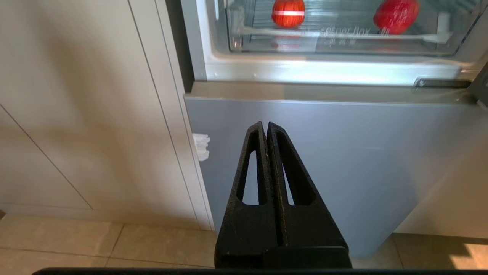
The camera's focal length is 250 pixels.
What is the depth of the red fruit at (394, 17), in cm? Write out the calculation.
True span ~ 8.5 cm
Edge pixels: (373, 17), (416, 17)
Span in the image = 416 - 373 = 43 px
Depth = focal length * true span / span in the image = 250 * 8.5 / 43 = 49.4 cm
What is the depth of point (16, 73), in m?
0.60
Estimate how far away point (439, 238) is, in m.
1.02
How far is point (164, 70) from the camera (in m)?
0.56
